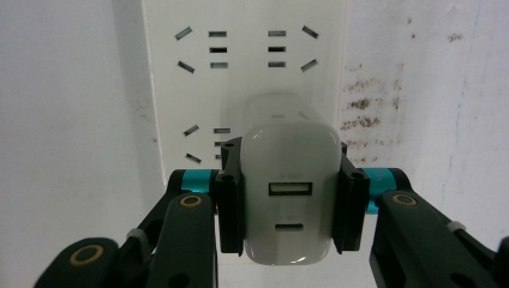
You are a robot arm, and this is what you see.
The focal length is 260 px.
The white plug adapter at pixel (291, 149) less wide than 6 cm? Yes.
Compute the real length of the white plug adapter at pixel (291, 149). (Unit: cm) 7.0
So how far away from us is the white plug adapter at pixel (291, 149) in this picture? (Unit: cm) 8.0
